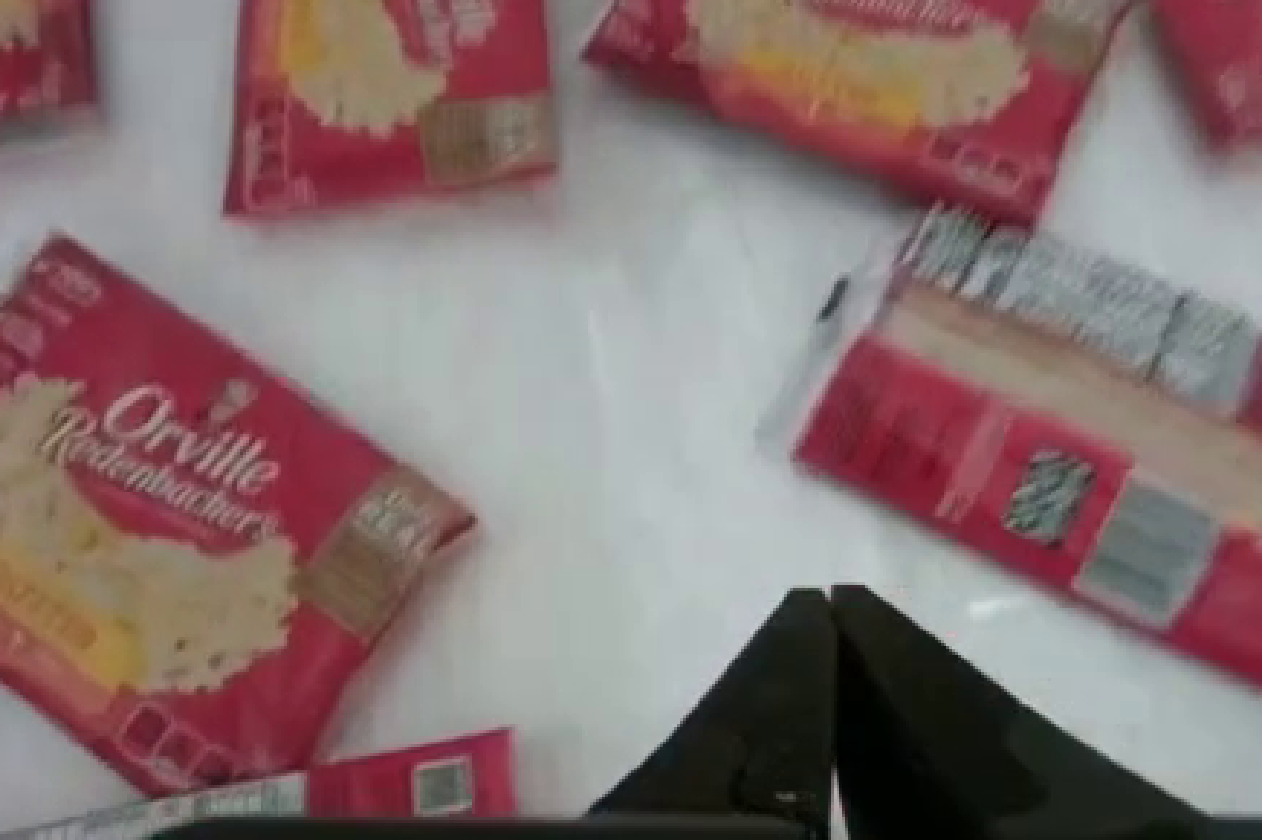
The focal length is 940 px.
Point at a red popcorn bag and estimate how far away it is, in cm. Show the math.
Location: (395, 56)
Edge pixels: (238, 76), (548, 76)
Apparent span = 548 − 238 = 310 px
Real span ≈ 10.0 cm
Distance from the camera = focal length × real span / apparent span = 940 × 10.0 / 310 = 30.3 cm
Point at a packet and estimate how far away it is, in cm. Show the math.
Location: (99, 496)
Edge pixels: (7, 684), (239, 352)
Apparent span = √((239 − 7)² + (684 − 352)²) = 405 px
Real span ≈ 10.4 cm
Distance from the camera = focal length × real span / apparent span = 940 × 10.4 / 405 = 24.1 cm
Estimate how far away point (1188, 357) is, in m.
0.268
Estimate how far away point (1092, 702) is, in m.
0.248
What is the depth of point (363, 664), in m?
0.241
